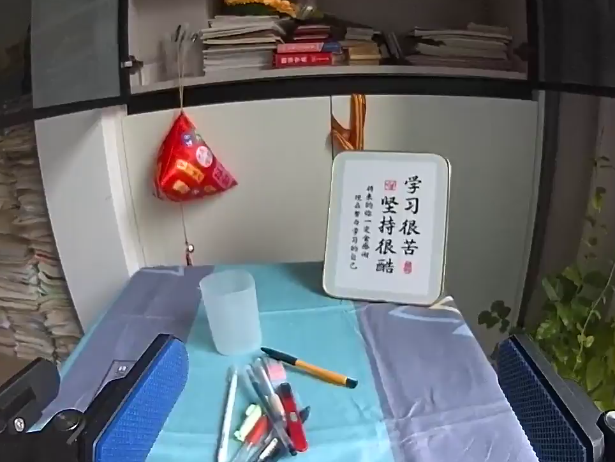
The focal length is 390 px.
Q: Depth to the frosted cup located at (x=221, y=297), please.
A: Maybe 45.8 cm.
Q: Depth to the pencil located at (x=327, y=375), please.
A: Maybe 44.4 cm.
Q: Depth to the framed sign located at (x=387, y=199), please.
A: Maybe 62.5 cm.
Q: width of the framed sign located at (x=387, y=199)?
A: roughly 19.1 cm
